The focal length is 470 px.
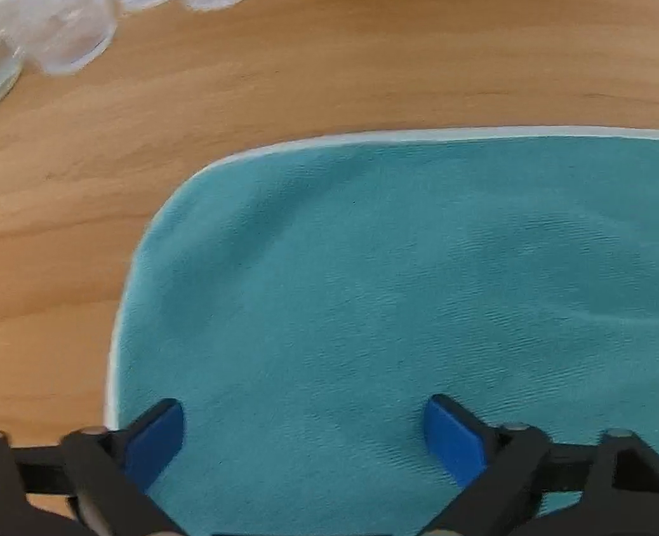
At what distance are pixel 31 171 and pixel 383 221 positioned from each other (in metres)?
0.206

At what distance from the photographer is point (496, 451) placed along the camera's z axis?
95 millimetres

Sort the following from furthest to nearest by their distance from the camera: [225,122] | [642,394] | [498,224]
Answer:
[225,122]
[498,224]
[642,394]

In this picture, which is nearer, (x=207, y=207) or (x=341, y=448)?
(x=341, y=448)

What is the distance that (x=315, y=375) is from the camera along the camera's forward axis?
0.165 metres

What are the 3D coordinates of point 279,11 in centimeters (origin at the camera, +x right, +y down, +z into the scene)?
(-2.9, -15.8, 25.9)

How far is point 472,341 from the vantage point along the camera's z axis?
0.524 feet

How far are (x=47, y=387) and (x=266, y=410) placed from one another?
106 millimetres

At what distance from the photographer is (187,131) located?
22.3cm

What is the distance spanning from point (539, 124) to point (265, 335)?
0.496 ft

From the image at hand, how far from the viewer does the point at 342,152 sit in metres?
0.198

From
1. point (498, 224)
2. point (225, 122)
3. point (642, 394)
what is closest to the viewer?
point (642, 394)

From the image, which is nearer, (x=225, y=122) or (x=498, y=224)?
(x=498, y=224)

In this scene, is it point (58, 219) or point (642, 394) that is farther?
point (58, 219)

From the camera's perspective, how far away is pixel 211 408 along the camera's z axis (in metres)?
0.164

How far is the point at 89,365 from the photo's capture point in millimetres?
182

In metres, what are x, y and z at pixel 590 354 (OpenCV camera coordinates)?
(0.094, 0.030, 0.148)

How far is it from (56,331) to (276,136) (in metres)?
0.137

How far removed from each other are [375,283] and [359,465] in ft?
0.218

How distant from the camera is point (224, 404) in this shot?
0.164 m

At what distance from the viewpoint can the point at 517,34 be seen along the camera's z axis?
0.220 meters

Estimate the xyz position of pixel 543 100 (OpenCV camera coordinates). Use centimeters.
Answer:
(10.2, -8.0, 19.9)

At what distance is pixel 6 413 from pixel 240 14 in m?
0.264
